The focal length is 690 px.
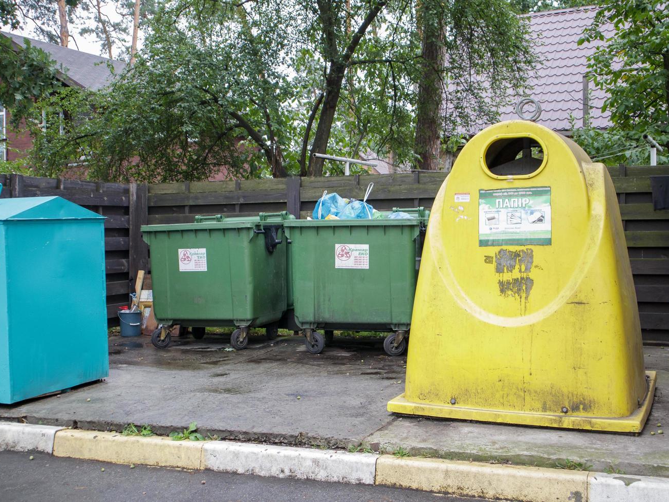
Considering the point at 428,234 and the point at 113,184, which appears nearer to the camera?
the point at 428,234

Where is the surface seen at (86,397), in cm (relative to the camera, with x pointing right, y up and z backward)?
(-189, -111, -520)

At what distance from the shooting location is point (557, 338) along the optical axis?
408 centimetres

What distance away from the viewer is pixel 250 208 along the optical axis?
874cm

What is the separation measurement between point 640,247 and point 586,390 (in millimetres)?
3783

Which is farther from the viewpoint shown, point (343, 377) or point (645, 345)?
point (645, 345)

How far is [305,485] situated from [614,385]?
5.95ft

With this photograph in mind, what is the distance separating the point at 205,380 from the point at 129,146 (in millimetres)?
6903

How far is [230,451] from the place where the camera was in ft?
12.8

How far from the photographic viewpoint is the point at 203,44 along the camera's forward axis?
1146 cm

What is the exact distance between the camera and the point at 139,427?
4.34 m

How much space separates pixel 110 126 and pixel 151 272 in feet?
16.2

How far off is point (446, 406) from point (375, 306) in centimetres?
263

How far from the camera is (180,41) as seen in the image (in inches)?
444

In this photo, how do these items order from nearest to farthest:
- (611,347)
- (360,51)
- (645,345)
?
(611,347) < (645,345) < (360,51)

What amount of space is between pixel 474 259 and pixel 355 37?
8.46 metres

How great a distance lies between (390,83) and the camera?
13106 mm

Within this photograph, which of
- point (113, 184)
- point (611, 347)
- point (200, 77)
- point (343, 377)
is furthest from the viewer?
point (200, 77)

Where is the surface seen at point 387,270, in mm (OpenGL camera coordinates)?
(518, -189, -6861)

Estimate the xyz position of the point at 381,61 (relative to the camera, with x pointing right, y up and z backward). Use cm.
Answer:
(82, 332, -1220)

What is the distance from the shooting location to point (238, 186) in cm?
873

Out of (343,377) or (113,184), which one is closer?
(343,377)

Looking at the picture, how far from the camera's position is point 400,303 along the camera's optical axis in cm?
681
